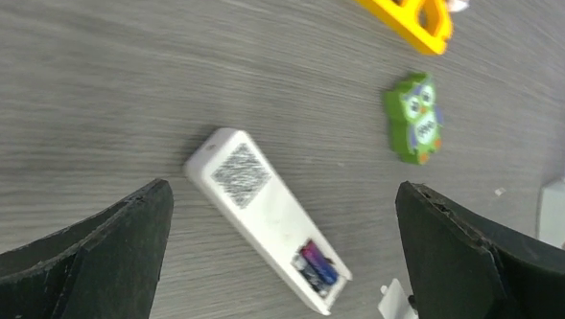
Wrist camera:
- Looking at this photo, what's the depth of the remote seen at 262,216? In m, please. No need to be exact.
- about 0.24 metres
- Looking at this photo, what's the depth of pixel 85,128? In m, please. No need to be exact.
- about 0.19 metres
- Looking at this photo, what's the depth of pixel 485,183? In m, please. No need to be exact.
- about 0.48 metres
